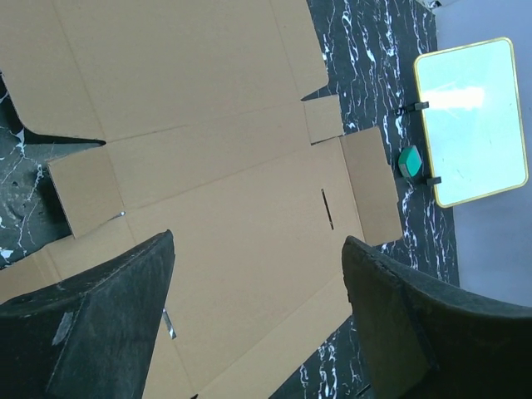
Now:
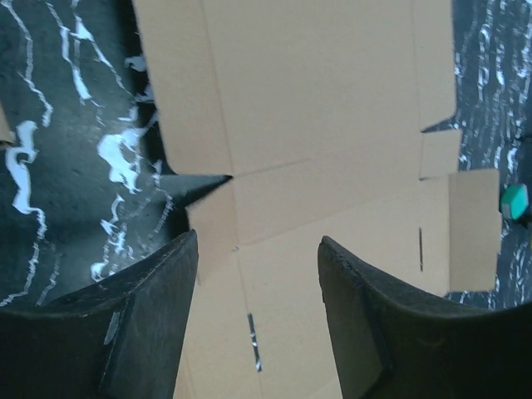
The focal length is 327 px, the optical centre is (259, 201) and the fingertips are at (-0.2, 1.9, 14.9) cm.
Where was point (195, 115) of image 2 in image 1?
[51, 82]
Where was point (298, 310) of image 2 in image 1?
[206, 272]
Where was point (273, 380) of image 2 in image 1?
[191, 346]
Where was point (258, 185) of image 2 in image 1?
[135, 150]
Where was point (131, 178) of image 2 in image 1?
out of view
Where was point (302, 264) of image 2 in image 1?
[201, 227]
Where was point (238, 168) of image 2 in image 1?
[109, 134]
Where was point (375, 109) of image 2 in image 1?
[249, 80]
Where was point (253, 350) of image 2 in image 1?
[164, 316]
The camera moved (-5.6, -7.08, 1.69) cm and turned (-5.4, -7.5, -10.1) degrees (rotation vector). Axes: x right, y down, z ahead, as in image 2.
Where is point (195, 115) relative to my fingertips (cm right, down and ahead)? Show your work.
Match in image 1: (51, 82)
Lens distortion: small
With the camera's turn undone = (51, 82) rotated by (5.4, 7.5, 10.1) degrees = (125, 25)
Parallax in y = 25 - 115 = -90 px
Pixels from centre = 25 - 201 = -176 px
Depth = (focal length * move down - pixels from centre * move ahead) / parallax = (327 * (-7.08) - (-176) * 1.69) / (-90) = (-2315.16 - (-297.44)) / (-90) = -2017.72 / (-90) = 22.4 cm
Right of the camera = (x - centre x) * depth / focal length = (195 - 259) * 22.4 / 327 = -4.4 cm
Down from the camera = (y - centre y) * depth / focal length = (115 - 201) * 22.4 / 327 = -5.9 cm
Offset = (right, down, depth) - fingertips = (-4.4, -5.9, 22.4) - (-0.2, 1.9, 14.9) = (-4.2, -7.8, 7.5) cm
Between the fingers? no
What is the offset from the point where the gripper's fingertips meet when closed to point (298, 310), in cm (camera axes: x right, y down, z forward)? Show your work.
Match in image 1: (206, 272)
Lens distortion: small
With the camera's turn undone = (206, 272) rotated by (5.4, 7.5, 10.1) degrees = (241, 233)
Parallax in y = 233 - 310 = -77 px
Pixels from centre = 233 - 201 = 32 px
Depth = (focal length * move down - pixels from centre * move ahead) / parallax = (327 * (-7.08) - 32 * 1.69) / (-77) = (-2315.16 - 54.08) / (-77) = -2369.24 / (-77) = 30.8 cm
Right of the camera = (x - centre x) * depth / focal length = (298 - 259) * 30.8 / 327 = 3.7 cm
Down from the camera = (y - centre y) * depth / focal length = (310 - 201) * 30.8 / 327 = 10.3 cm
Offset = (right, down, depth) - fingertips = (3.7, 10.3, 30.8) - (-0.2, 1.9, 14.9) = (3.9, 8.4, 15.9) cm
Between the fingers? no
